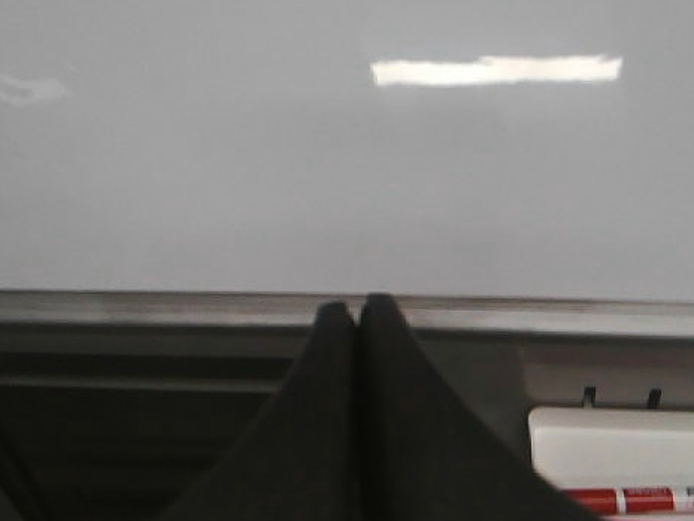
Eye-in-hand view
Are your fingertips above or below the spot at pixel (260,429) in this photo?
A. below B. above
B
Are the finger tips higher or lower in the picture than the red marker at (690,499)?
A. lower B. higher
B
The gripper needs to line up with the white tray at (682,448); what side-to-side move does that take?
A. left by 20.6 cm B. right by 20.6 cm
B
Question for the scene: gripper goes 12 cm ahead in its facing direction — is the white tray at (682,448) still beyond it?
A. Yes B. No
A
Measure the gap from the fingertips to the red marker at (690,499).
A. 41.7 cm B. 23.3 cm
A
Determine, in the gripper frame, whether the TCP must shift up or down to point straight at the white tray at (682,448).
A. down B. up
A
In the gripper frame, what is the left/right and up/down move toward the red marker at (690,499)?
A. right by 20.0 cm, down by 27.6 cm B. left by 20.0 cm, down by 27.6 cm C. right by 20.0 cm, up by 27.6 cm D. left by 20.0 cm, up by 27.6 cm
A
